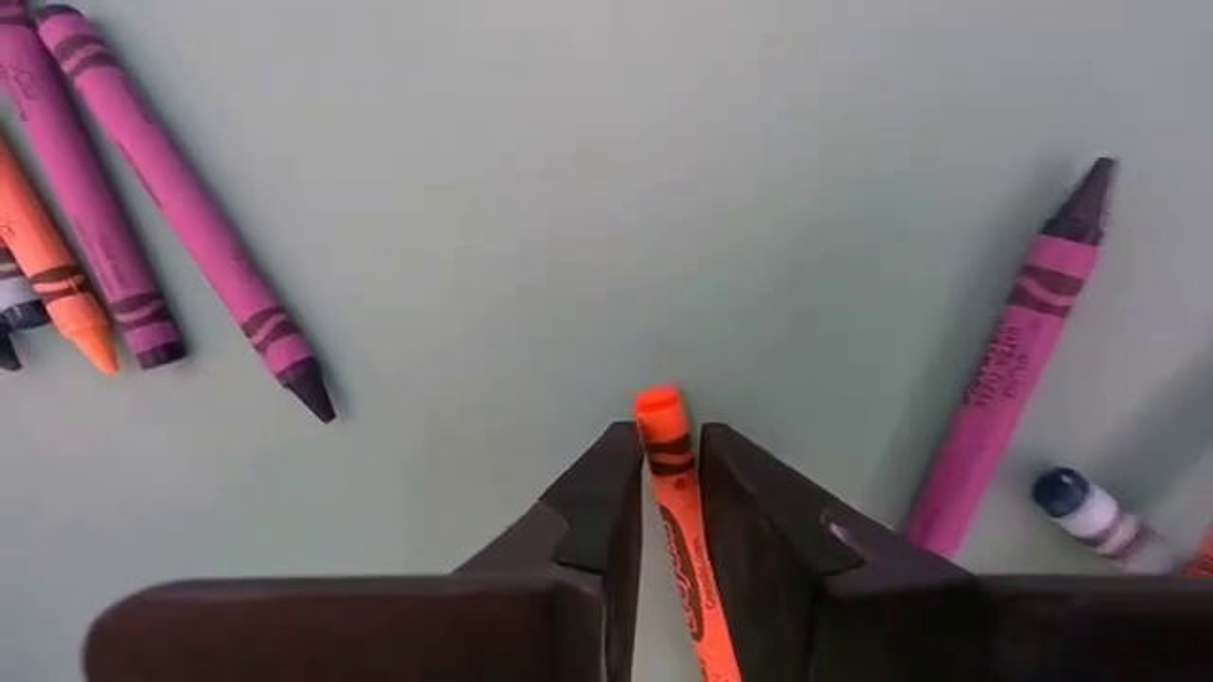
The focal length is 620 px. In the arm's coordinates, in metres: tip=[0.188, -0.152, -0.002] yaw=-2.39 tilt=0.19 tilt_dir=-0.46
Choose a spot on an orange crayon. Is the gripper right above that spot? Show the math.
Orange crayon: pixel (31, 235)
Going straight down, the gripper lands at: (668, 453)
Offset right in the image ~ -0.120 m
Offset up in the image ~ 0.040 m
Image right, in the arm's axes = (cos(yaw), sin(yaw)) = (cos(-2.39), sin(-2.39)) = (-0.731, -0.683)
Image up, in the arm's axes = (-sin(yaw), cos(yaw)) = (0.683, -0.731)
Move = offset right * image right + offset up * image up = -0.120 * (-0.731, -0.683) + 0.040 * (0.683, -0.731) = (0.115, 0.053) m
Goal = tip + move = (0.188, -0.152) + (0.115, 0.053) = (0.303, -0.099) m
Length of the move = sqrt(0.115**2 + 0.053**2) = 0.127 m
Lined up (within 0.02 m)? 0.127 >= 0.02, so no
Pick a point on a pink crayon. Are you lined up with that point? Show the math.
Pink crayon: pixel (1064, 256)
Going straight down, the gripper lands at: (668, 453)
Offset right in the image ~ 0.059 m
Offset up in the image ~ 0.035 m
Image right, in the arm's axes = (cos(yaw), sin(yaw)) = (cos(-2.39), sin(-2.39)) = (-0.731, -0.683)
Image up, in the arm's axes = (-sin(yaw), cos(yaw)) = (0.683, -0.731)
Move = offset right * image right + offset up * image up = 0.059 * (-0.731, -0.683) + 0.035 * (0.683, -0.731) = (-0.019, -0.066) m
Goal = tip + move = (0.188, -0.152) + (-0.019, -0.066) = (0.169, -0.218) m
Length of the move = sqrt((-0.019)**2 + (-0.066)**2) = 0.069 m
Lined up (within 0.02 m)? 0.069 >= 0.02, so no
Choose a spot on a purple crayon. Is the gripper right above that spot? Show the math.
Purple crayon: pixel (86, 59)
Going straight down, the gripper lands at: (668, 453)
Offset right in the image ~ -0.102 m
Offset up in the image ~ 0.069 m
Image right, in the arm's axes = (cos(yaw), sin(yaw)) = (cos(-2.39), sin(-2.39)) = (-0.731, -0.683)
Image up, in the arm's axes = (-sin(yaw), cos(yaw)) = (0.683, -0.731)
Move = offset right * image right + offset up * image up = -0.102 * (-0.731, -0.683) + 0.069 * (0.683, -0.731) = (0.122, 0.019) m
Goal = tip + move = (0.188, -0.152) + (0.122, 0.019) = (0.310, -0.133) m
Length of the move = sqrt(0.122**2 + 0.019**2) = 0.123 m
Lined up (within 0.02 m)? 0.123 >= 0.02, so no
